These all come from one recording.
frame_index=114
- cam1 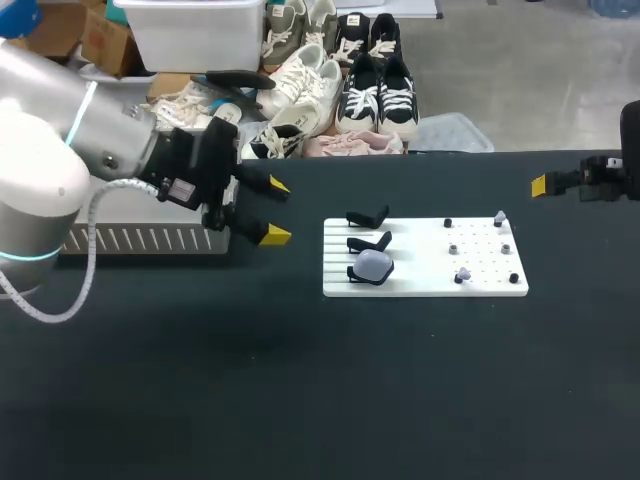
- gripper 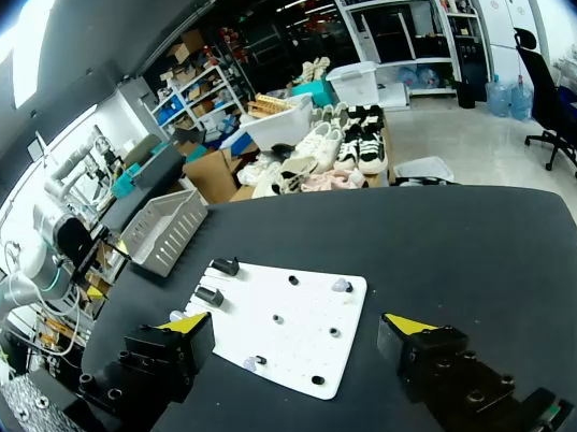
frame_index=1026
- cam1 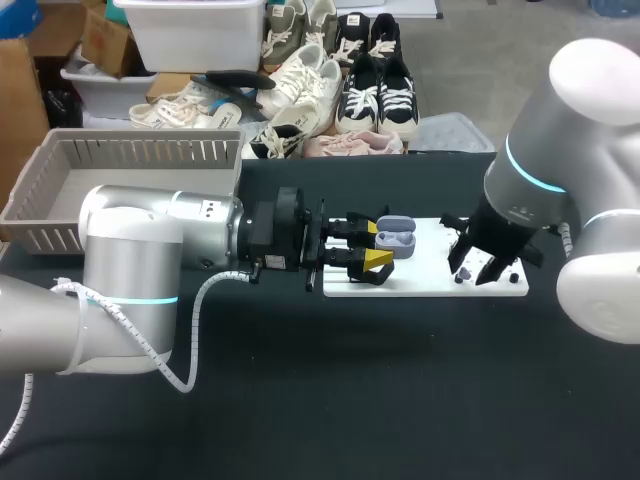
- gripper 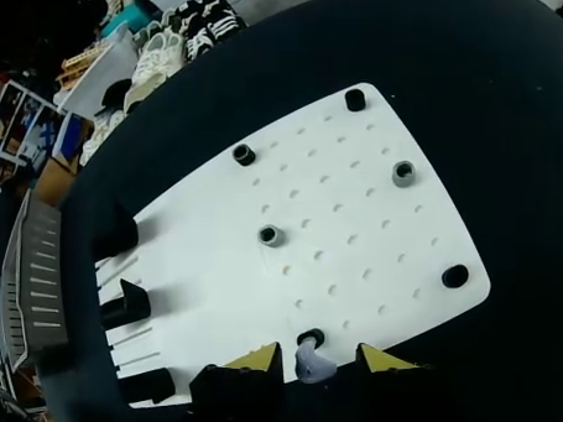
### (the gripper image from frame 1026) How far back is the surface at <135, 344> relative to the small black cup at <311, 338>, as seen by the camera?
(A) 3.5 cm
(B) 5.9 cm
(B) 5.9 cm

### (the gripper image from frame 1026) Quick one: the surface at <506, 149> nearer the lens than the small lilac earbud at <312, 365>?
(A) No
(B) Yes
(A) No

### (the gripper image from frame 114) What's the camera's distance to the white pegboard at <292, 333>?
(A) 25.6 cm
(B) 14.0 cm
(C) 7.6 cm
(A) 25.6 cm

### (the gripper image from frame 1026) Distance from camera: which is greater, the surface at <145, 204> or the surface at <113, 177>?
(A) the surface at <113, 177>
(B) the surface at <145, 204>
(A) the surface at <113, 177>

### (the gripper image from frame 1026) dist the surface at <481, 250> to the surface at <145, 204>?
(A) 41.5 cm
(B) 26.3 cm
(B) 26.3 cm

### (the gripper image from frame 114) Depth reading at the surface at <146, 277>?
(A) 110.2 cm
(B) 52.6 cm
(B) 52.6 cm

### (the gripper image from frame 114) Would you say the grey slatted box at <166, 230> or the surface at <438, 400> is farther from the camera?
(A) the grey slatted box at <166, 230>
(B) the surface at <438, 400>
(A) the grey slatted box at <166, 230>

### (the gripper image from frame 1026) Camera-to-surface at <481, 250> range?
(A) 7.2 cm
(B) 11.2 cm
(B) 11.2 cm

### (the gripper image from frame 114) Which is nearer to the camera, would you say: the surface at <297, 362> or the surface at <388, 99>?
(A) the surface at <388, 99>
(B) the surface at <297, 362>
(B) the surface at <297, 362>

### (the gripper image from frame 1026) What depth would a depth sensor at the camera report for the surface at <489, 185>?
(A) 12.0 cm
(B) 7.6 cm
(A) 12.0 cm

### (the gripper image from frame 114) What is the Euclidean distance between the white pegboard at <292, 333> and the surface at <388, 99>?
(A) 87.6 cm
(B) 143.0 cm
(B) 143.0 cm

